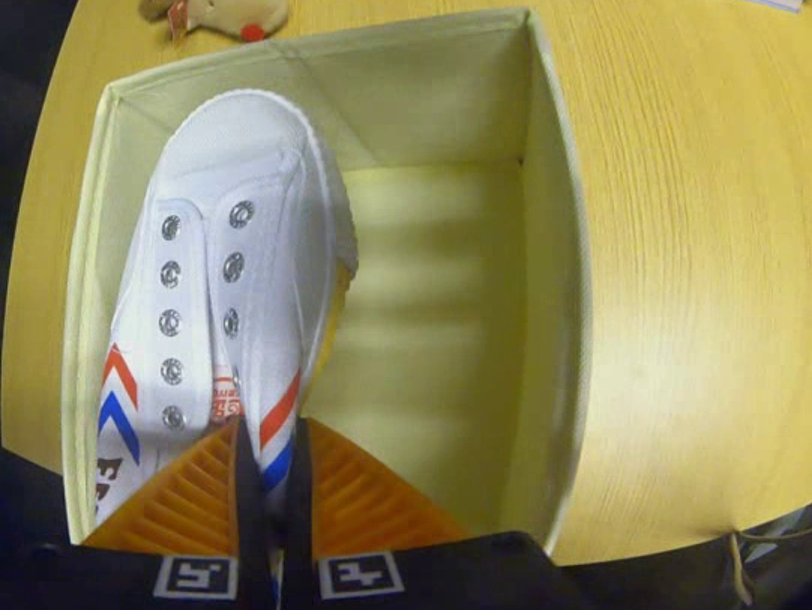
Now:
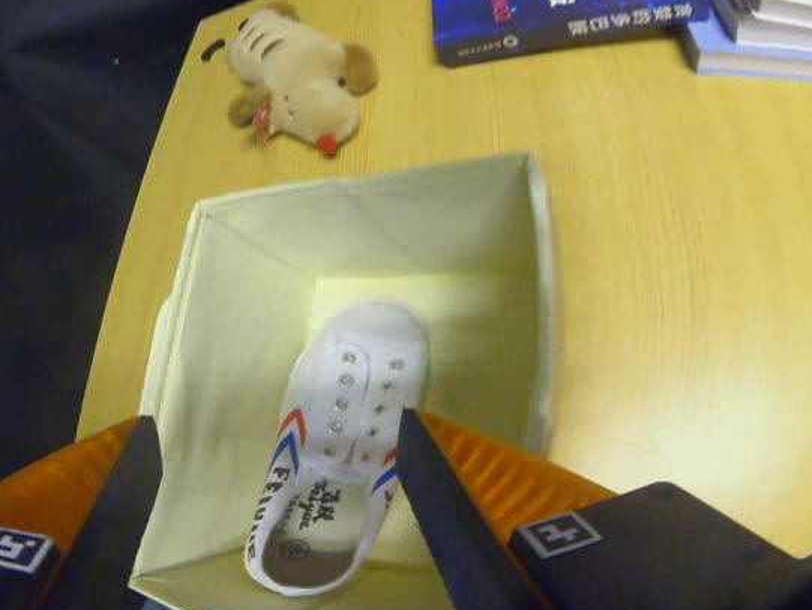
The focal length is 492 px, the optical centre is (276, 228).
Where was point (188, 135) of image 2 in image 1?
[96, 41]
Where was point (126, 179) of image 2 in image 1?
[29, 101]
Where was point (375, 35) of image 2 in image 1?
out of view
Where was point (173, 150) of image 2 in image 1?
[78, 59]
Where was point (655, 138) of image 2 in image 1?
[618, 39]
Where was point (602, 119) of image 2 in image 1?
[560, 16]
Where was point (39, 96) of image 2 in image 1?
out of view
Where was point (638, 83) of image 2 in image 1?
out of view
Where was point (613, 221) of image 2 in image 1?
[578, 118]
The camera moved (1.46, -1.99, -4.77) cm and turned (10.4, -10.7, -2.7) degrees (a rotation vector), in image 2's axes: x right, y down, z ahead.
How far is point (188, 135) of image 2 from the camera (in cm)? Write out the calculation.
Match in image 1: (96, 41)
Lens distortion: too large to triangulate
Estimated depth: about 64.2 cm
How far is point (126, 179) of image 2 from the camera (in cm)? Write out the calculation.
Match in image 1: (29, 101)
Lens distortion: too large to triangulate
Estimated depth: about 102.9 cm
